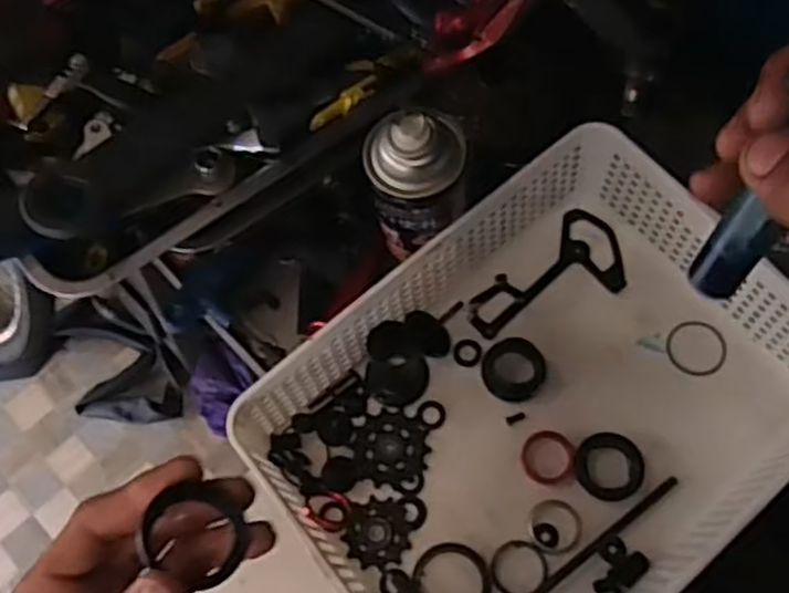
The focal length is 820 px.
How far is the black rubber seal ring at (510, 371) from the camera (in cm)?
57.2
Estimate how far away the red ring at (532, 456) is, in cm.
55.0
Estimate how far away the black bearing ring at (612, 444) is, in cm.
54.7
